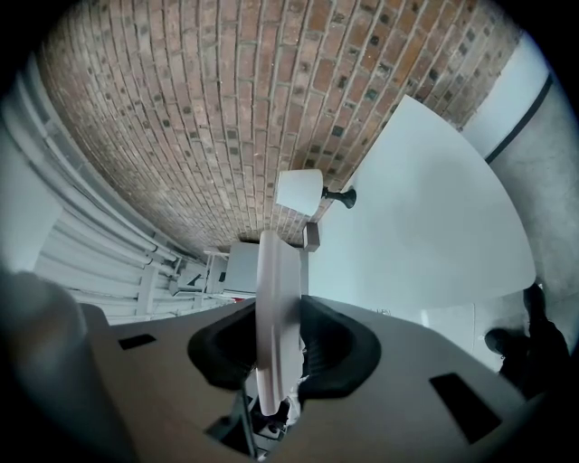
* **nearest pick (the point at (233, 127), the point at (336, 205)):** the point at (233, 127)
* **nearest pick (the point at (384, 197), the point at (220, 271)):** the point at (384, 197)
* **nearest pick (the point at (207, 165), the point at (228, 207)):** the point at (207, 165)
